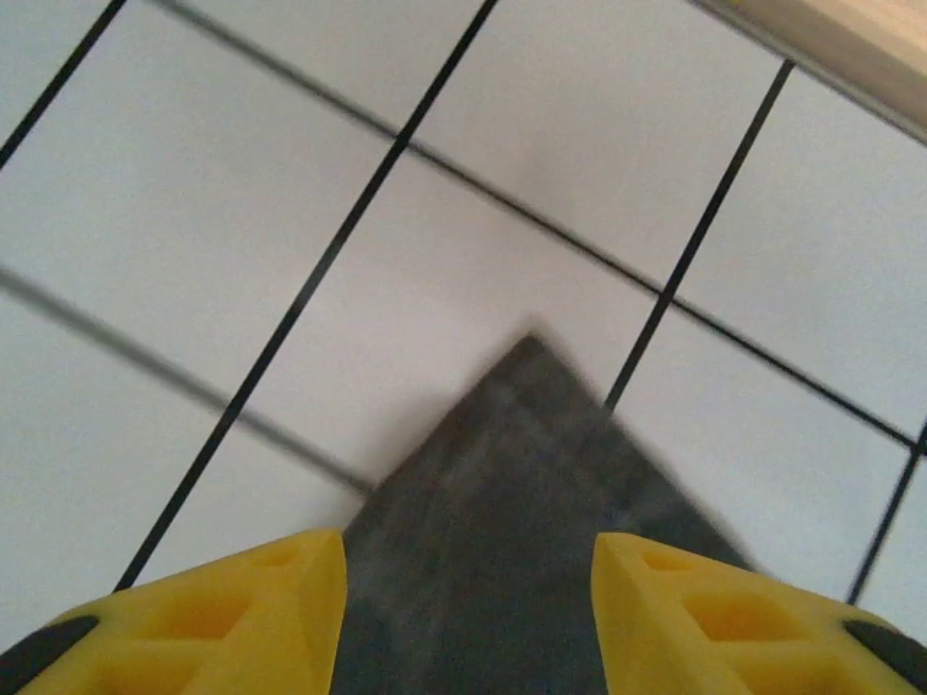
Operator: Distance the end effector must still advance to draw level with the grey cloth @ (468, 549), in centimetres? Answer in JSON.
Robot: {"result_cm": 5.8}
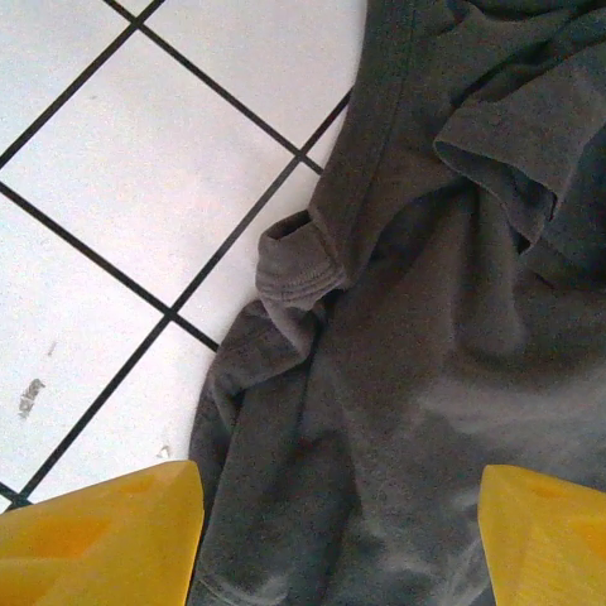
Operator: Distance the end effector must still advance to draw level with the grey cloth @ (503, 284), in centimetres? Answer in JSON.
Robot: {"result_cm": 14.9}
